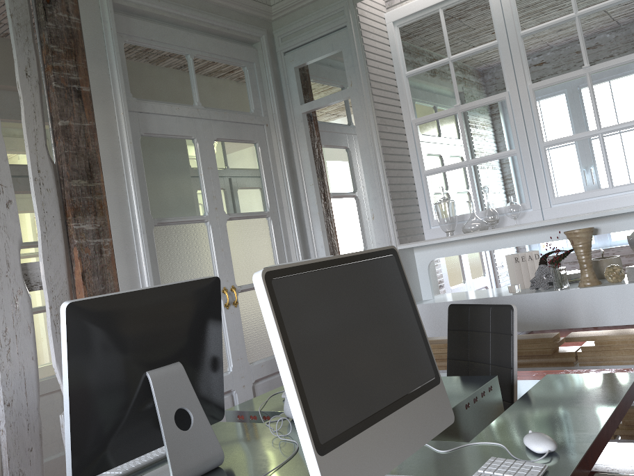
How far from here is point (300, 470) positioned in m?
1.48

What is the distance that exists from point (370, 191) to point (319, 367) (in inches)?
102

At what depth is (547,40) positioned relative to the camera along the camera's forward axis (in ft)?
10.8

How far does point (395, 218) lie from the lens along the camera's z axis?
11.7ft

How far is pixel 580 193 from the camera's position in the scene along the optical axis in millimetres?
3257

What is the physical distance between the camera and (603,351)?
2.94 meters

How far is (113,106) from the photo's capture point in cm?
291

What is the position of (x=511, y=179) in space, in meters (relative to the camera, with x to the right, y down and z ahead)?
(1.11, -0.33, 3.49)

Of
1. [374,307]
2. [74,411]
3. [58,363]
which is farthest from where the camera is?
[58,363]

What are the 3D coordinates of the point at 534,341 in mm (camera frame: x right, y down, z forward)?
(1105, 524, 3152)

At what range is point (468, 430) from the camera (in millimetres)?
1838

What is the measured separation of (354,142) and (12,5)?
2.60m

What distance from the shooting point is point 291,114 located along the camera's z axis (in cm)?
393

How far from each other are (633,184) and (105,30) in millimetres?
2726

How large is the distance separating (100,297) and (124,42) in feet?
6.60

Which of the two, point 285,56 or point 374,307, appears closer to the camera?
point 374,307

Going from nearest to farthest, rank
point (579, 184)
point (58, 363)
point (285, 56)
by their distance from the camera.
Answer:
point (58, 363) → point (579, 184) → point (285, 56)

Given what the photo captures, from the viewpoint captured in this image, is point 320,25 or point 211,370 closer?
point 211,370

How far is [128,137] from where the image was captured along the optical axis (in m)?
2.92

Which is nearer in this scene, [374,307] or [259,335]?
[374,307]

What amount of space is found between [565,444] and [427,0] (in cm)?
299

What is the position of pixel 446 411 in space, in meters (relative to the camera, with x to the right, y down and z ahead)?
(0.29, 0.38, 1.39)

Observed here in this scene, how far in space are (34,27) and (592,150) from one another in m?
3.49
